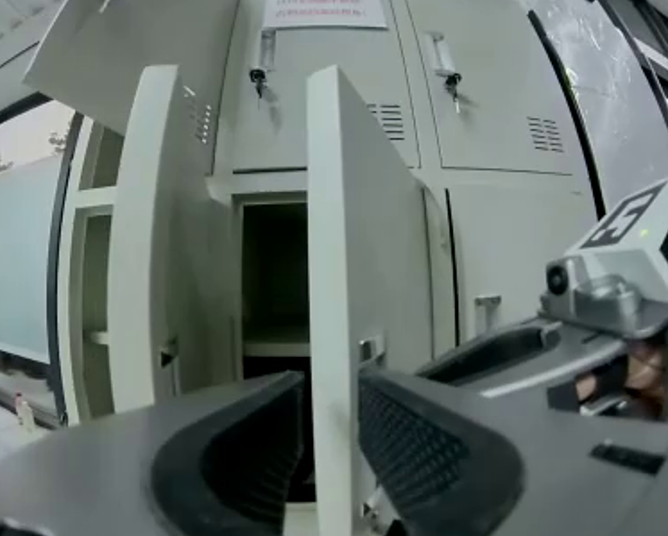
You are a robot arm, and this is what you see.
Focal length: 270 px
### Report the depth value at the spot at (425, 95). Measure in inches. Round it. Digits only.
14

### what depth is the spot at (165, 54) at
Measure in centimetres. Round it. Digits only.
24

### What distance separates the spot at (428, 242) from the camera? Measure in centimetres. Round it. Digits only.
34

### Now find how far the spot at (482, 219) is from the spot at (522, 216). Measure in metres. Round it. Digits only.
0.07

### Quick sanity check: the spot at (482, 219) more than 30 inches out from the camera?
no

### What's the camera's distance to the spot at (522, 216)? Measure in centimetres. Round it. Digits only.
35

